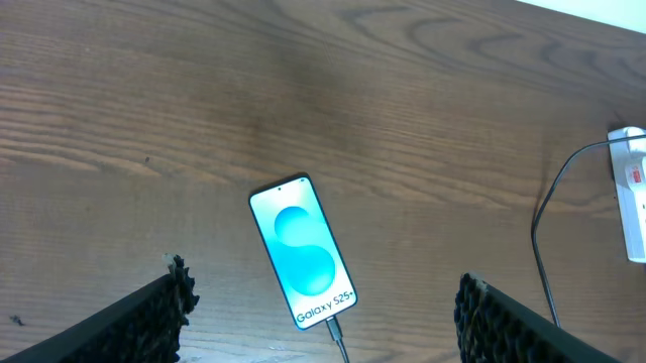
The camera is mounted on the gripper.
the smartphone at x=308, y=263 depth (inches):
14.4
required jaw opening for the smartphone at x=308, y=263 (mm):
74
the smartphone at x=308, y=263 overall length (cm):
16.1
